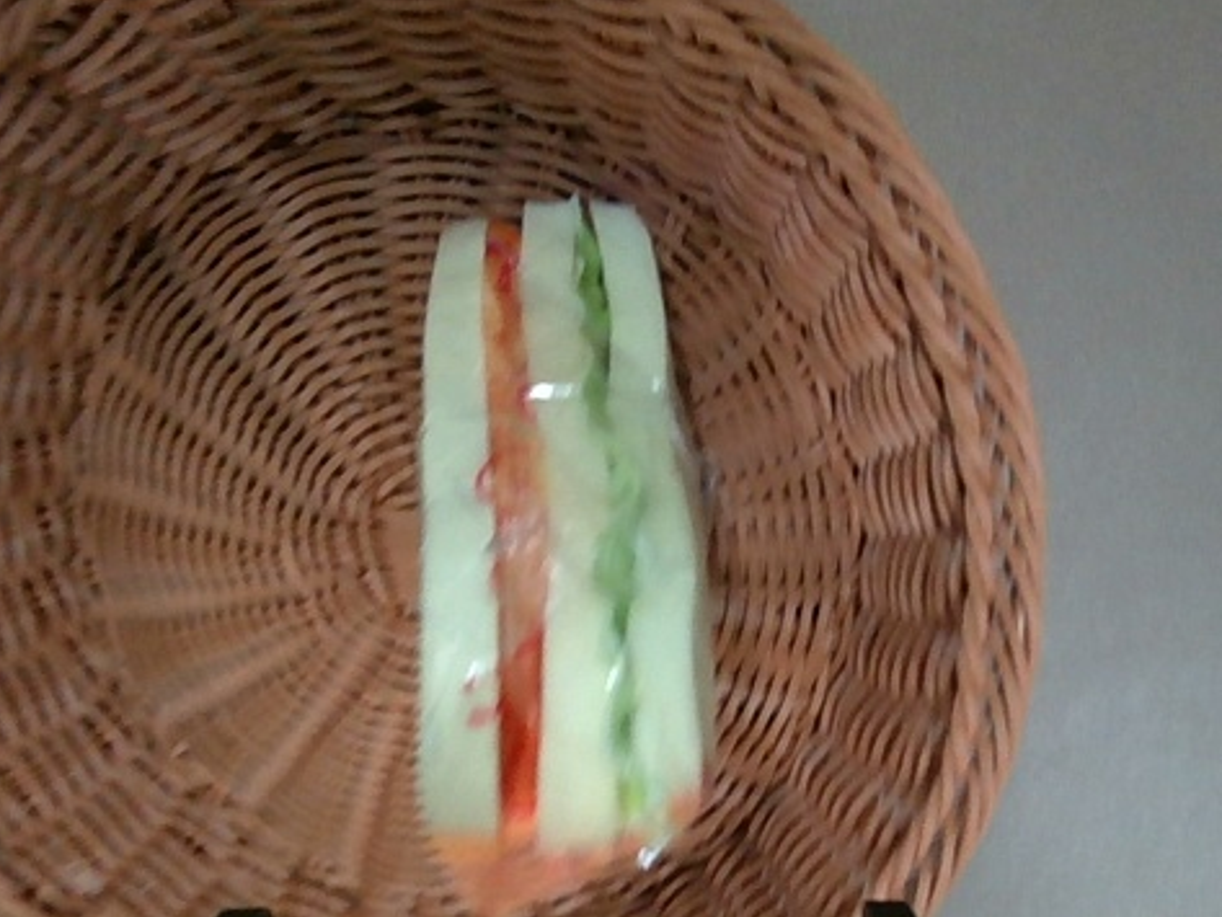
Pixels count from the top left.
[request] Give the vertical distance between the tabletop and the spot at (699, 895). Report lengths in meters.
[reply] 0.020 m
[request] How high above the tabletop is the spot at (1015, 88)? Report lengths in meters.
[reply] 0.000 m
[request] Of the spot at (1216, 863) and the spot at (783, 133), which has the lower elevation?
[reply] The spot at (1216, 863)
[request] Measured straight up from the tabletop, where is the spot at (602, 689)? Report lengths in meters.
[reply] 0.092 m
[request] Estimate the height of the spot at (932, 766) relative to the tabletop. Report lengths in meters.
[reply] 0.049 m
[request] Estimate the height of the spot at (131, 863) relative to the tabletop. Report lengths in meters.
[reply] 0.030 m
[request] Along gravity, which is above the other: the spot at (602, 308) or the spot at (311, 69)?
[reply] The spot at (602, 308)
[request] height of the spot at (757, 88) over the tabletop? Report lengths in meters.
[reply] 0.050 m
